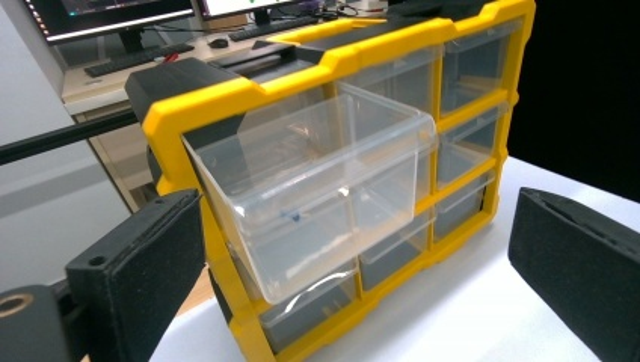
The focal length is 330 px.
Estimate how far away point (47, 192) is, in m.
1.19
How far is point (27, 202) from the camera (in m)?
1.17
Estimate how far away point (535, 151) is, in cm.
110.7
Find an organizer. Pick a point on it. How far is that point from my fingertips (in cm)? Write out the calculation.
Where the fingertips would meet: at (350, 199), depth ≈ 11.2 cm
Organizer: at (332, 131), depth ≈ 23.6 cm
Ahead = object depth - fingertip depth = 23.6 - 11.2 = 12.4 cm
Right of the fingertips ≈ -0.1 cm
Down from the fingertips ≈ -4.1 cm
Total distance = sqrt(ahead^2 + right^2 + down^2) = sqrt(12.4^2 + (-0.1)^2 + (-4.1)^2) = 13.1 cm
